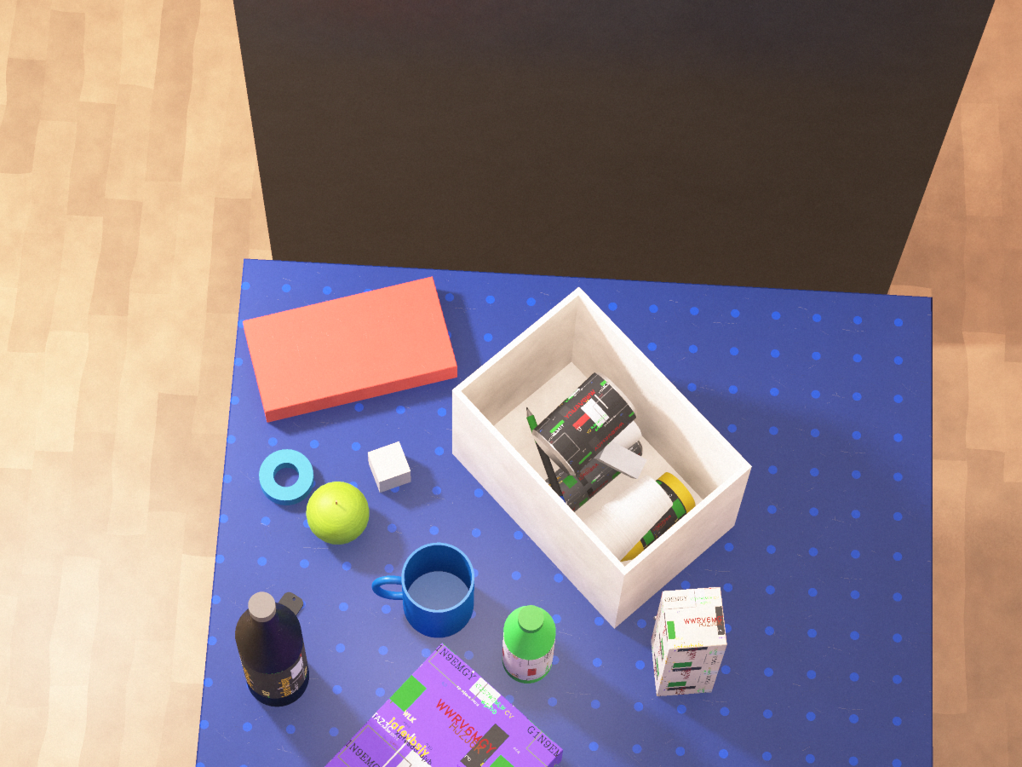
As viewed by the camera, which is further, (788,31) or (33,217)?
(33,217)

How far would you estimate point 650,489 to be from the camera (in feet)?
11.017

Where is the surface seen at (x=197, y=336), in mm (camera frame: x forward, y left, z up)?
(4296, 480, 72)

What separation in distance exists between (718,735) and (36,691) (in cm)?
118.2

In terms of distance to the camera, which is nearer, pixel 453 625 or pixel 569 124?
pixel 453 625

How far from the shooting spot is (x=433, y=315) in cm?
352.2

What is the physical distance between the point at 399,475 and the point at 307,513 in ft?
0.402

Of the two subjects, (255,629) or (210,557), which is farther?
(210,557)

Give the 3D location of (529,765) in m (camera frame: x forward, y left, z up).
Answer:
(3.300, -0.021, -0.448)

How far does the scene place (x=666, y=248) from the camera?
4000mm

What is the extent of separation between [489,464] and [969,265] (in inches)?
49.53

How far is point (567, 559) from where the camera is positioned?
133.10 inches

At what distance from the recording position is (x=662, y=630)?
326.0cm

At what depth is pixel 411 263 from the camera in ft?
13.450

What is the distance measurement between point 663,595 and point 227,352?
1264 mm

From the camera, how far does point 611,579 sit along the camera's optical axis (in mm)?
3276

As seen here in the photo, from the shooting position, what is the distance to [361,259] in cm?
409.5
